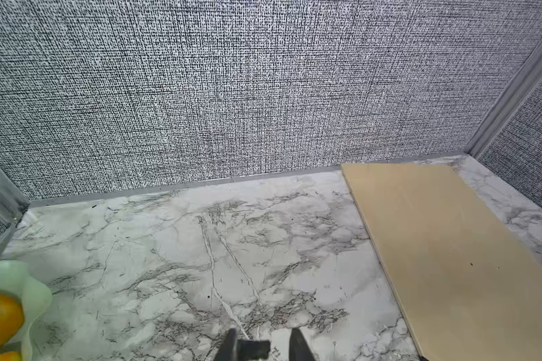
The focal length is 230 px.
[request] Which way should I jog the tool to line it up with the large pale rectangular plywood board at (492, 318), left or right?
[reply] Right
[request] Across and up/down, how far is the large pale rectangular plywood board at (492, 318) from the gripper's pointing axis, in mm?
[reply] 354 millimetres to the right and 207 millimetres down
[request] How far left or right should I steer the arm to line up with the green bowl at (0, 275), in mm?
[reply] 346 millimetres to the left
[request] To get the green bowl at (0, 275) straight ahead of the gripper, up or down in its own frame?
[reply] Down
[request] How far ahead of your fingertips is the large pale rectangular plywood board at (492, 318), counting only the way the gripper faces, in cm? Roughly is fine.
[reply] 18 centimetres
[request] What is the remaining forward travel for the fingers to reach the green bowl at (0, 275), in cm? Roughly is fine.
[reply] 17 centimetres
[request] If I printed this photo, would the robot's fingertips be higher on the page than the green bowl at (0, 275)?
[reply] No
